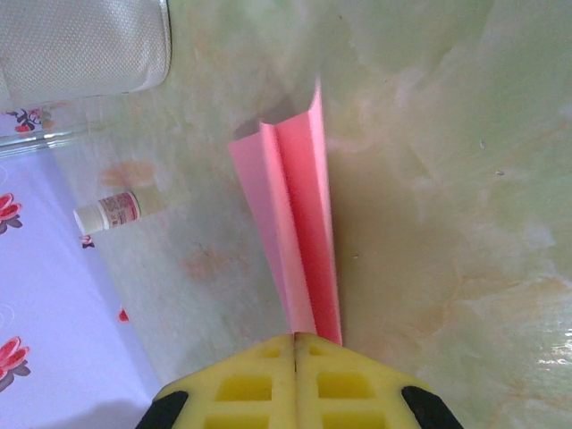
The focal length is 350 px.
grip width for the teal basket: not visible
